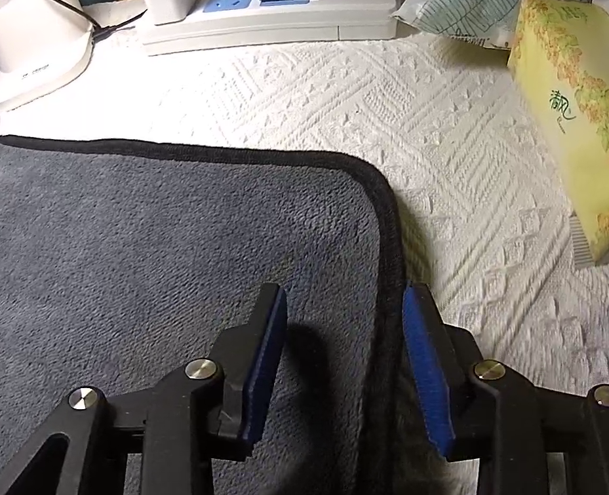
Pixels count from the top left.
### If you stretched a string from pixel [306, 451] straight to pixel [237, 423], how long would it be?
6 cm

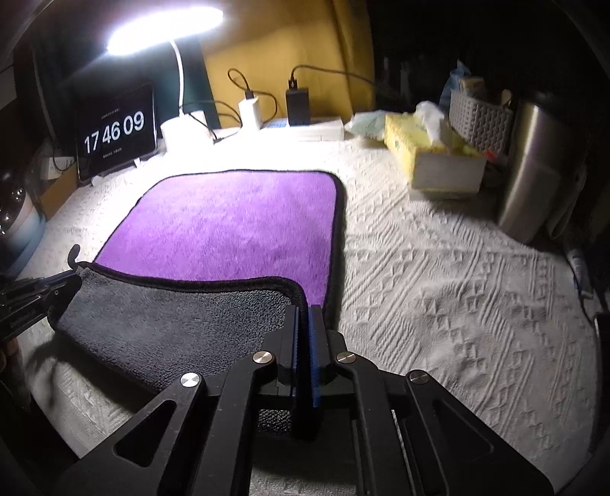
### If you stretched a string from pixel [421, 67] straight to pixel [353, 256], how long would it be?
50 cm

